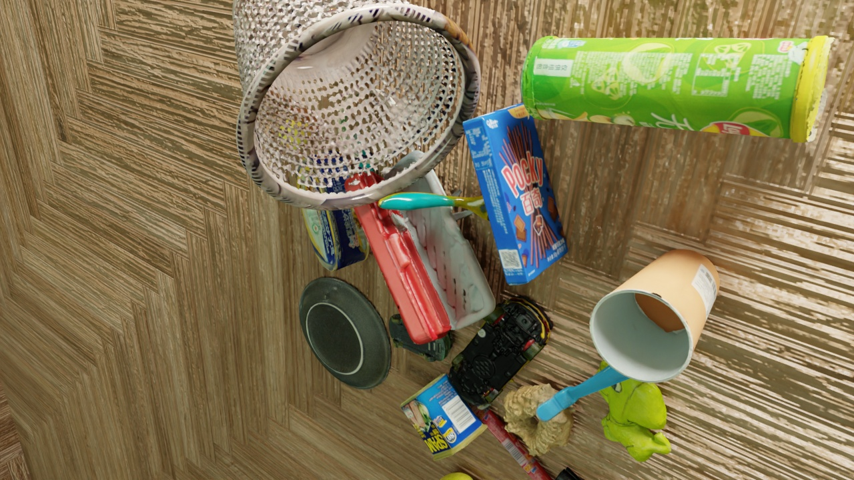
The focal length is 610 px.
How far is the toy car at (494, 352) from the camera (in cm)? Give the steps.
Endpoints: (541, 306), (459, 396)
Real size ≈ 13.7 cm
Apparent size = sqrt((541 - 459)^2 + (396 - 306)^2) = 122 px
Distance = focal length * real size / apparent size = 610 * 13.7 / 122 = 68.5 cm
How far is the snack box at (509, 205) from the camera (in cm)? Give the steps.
Endpoints: (494, 111), (540, 273)
Real size ≈ 16.0 cm
Apparent size = sqrt((540 - 494)^2 + (273 - 111)^2) = 168 px
Distance = focal length * real size / apparent size = 610 * 16.0 / 168 = 58.1 cm
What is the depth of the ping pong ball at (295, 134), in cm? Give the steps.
Endpoints: (279, 135), (309, 135)
Real size ≈ 3.8 cm
Apparent size = 309 - 279 = 30 px
Distance = focal length * real size / apparent size = 610 * 3.8 / 30 = 77.3 cm
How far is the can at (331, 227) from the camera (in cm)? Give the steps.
Endpoints: (333, 180), (365, 259)
Real size ≈ 10.7 cm
Apparent size = sqrt((365 - 333)^2 + (259 - 180)^2) = 85 px
Distance = focal length * real size / apparent size = 610 * 10.7 / 85 = 76.8 cm
